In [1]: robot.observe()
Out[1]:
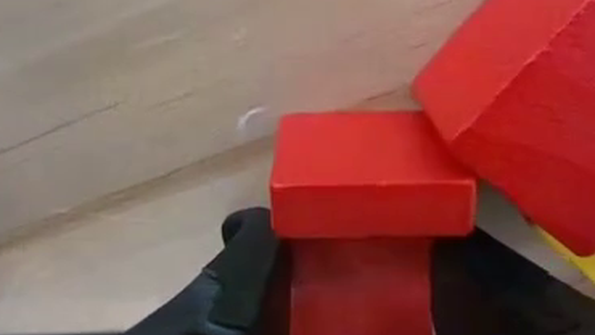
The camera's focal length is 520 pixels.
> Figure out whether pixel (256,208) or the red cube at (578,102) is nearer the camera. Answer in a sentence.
The nearer to the camera, of the red cube at (578,102) and pixel (256,208), is the red cube at (578,102).
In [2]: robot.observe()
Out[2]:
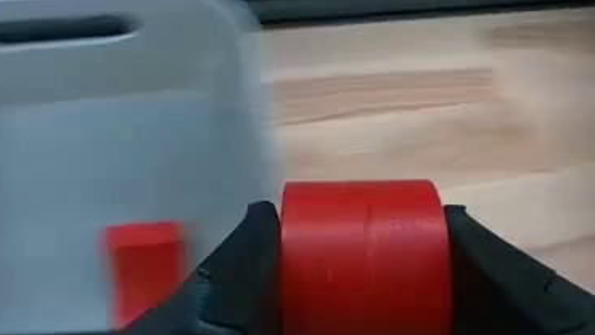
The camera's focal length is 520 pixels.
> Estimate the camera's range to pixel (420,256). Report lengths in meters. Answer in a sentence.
From the viewpoint of this photo, pixel (420,256) is 0.088 metres away.
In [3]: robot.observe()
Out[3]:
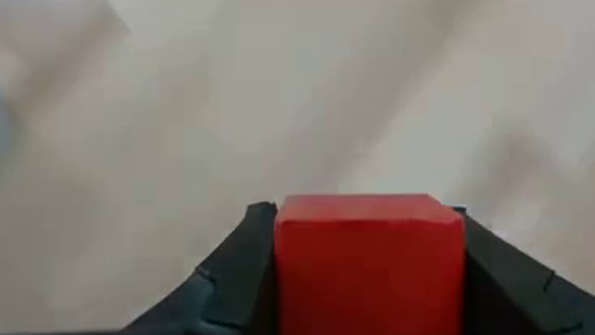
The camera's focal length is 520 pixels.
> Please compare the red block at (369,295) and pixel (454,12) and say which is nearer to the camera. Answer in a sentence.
Of the two, the red block at (369,295) and pixel (454,12), the one nearest the camera is the red block at (369,295).
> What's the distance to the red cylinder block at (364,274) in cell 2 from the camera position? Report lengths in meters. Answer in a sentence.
The red cylinder block at (364,274) in cell 2 lies at roughly 0.087 metres from the camera.
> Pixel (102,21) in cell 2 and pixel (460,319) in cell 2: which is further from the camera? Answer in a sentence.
Comparing pixel (460,319) in cell 2 and pixel (102,21) in cell 2, the more distant object is pixel (102,21) in cell 2.
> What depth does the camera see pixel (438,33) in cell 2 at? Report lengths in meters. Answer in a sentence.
In camera coordinates, pixel (438,33) in cell 2 has a depth of 0.288 metres.
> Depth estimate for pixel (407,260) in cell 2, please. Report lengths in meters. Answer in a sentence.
The range from the camera to pixel (407,260) in cell 2 is 0.088 metres.
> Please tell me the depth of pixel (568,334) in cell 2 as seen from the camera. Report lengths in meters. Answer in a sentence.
The distance between the lens and pixel (568,334) in cell 2 is 0.059 metres.
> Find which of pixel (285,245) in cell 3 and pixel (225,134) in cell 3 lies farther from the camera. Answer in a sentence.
Of pixel (285,245) in cell 3 and pixel (225,134) in cell 3, the more remote from the camera is pixel (225,134) in cell 3.
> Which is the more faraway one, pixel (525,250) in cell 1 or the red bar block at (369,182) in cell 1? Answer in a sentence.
Looking at pixel (525,250) in cell 1 and the red bar block at (369,182) in cell 1, the one further back is pixel (525,250) in cell 1.
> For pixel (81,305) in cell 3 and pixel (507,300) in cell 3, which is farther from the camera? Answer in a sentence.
Between pixel (81,305) in cell 3 and pixel (507,300) in cell 3, the object deeper in the scene is pixel (81,305) in cell 3.
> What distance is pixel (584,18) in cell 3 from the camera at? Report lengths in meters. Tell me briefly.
The depth of pixel (584,18) in cell 3 is 0.271 metres.
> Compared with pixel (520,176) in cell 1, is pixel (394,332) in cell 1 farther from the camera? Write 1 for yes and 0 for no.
1
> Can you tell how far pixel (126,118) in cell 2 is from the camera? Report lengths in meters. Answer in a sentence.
Relative to the camera, pixel (126,118) in cell 2 sits at a depth of 0.246 metres.
